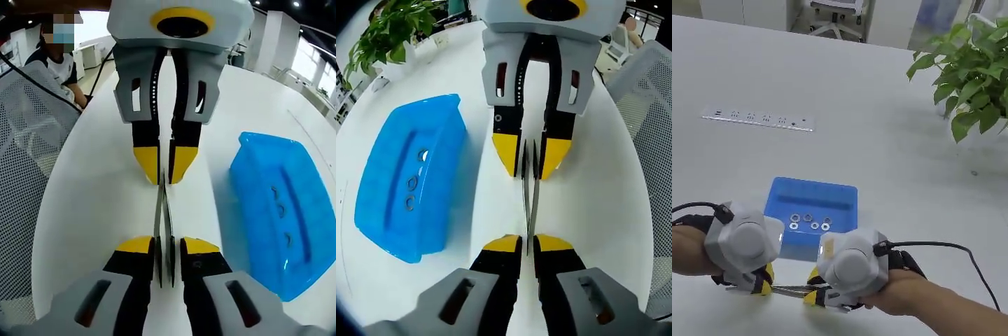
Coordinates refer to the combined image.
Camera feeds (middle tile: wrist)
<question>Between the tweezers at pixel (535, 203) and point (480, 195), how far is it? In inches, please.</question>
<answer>2.1 in.</answer>
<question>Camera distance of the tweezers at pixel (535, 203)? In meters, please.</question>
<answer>0.136 m.</answer>
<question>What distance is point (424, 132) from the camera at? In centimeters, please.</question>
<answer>19.4 cm.</answer>
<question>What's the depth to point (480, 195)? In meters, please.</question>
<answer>0.146 m.</answer>
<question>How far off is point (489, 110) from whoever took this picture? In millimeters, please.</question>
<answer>198 mm.</answer>
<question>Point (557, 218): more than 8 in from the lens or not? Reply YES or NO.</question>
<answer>NO.</answer>
